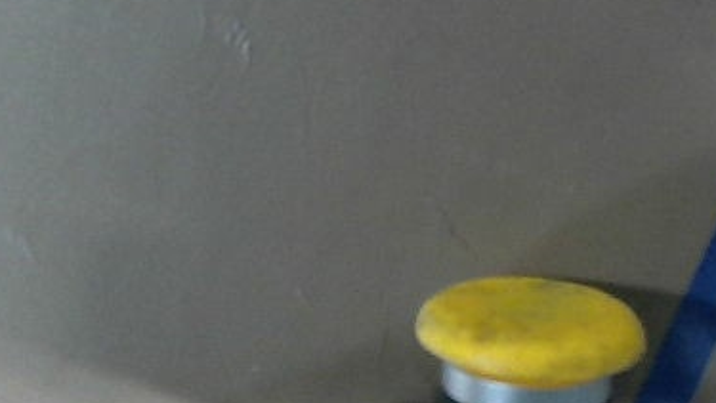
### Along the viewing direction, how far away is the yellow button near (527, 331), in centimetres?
It's roughly 13.9 centimetres from the lens.

